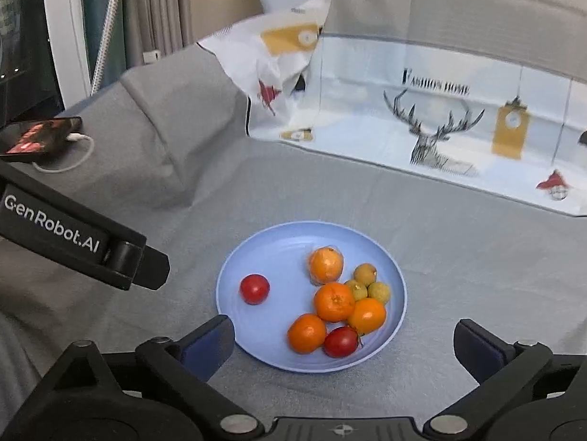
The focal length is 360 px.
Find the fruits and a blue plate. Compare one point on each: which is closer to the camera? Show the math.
Fruits: pixel (334, 301), depth ≈ 31.9 cm
Blue plate: pixel (272, 251), depth ≈ 40.5 cm
Compare the depths: 31.9 < 40.5
Closer to the camera: fruits
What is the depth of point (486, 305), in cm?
37.6
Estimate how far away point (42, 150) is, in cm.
26.7
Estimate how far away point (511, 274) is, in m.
0.412
